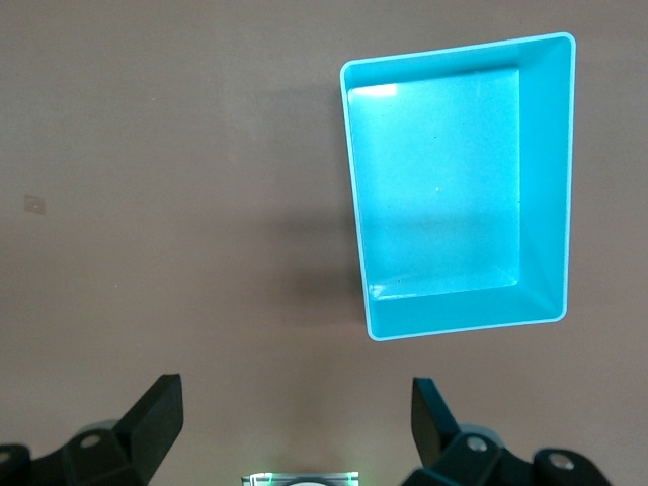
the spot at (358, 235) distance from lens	45 cm.
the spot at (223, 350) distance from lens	59 cm.
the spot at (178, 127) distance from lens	51 cm.
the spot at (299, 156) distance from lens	52 cm.
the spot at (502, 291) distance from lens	55 cm.
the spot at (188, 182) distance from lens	53 cm.
